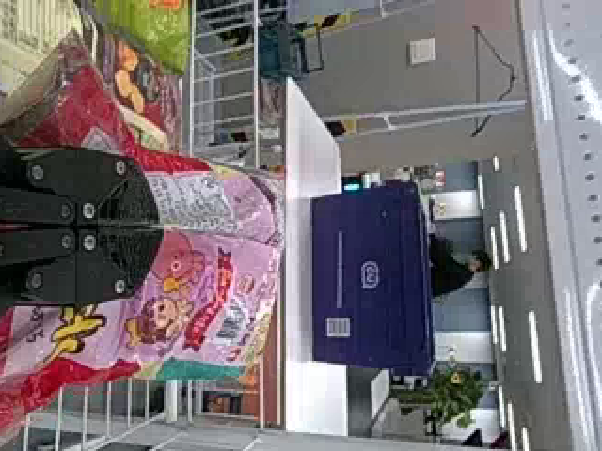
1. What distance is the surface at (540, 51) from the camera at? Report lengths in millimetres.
Maybe 333 millimetres.
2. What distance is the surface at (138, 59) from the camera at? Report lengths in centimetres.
Roughly 32.5 centimetres from the viewpoint.
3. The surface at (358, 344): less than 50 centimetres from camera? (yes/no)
No
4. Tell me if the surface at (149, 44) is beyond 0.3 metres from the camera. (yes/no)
Yes
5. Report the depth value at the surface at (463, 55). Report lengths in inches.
79.5 inches or so.
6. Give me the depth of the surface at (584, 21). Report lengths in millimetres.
Roughly 328 millimetres.
